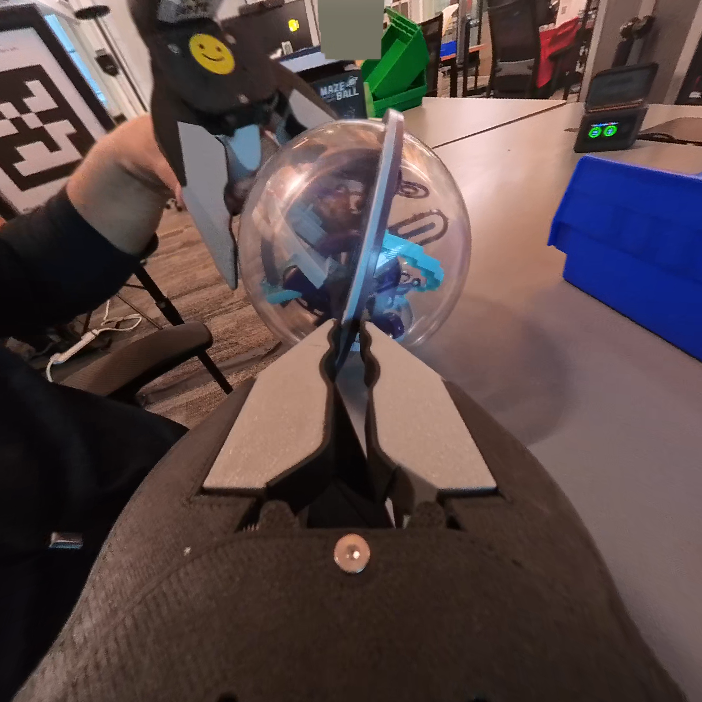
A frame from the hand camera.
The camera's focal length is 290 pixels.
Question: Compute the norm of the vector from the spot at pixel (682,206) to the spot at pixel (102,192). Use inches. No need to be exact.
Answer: 16 inches.

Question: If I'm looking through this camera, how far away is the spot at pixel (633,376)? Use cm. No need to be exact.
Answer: 19 centimeters.

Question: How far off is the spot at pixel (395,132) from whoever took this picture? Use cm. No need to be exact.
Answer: 13 centimeters.

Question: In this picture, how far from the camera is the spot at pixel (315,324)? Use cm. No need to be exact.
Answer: 16 centimeters.

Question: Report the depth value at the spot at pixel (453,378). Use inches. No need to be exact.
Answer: 9 inches.

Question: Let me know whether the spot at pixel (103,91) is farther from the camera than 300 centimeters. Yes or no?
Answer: Yes.

